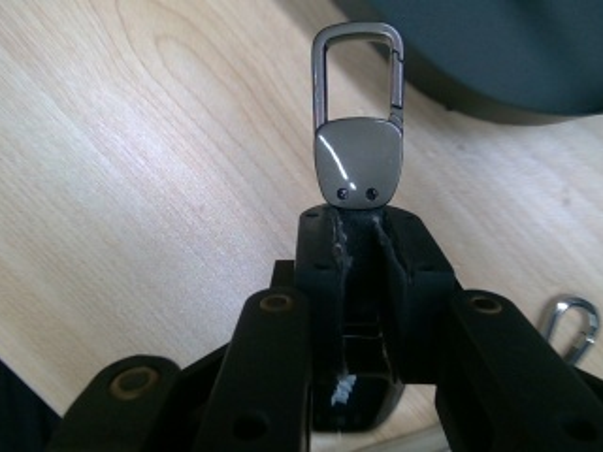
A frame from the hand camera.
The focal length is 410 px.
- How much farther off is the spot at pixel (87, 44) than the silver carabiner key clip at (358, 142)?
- roughly 6.5 centimetres
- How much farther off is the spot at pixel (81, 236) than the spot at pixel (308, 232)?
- roughly 7.3 centimetres
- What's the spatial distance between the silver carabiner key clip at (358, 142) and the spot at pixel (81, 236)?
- roughly 12.6 centimetres
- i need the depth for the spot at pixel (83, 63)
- roughly 15.8 centimetres
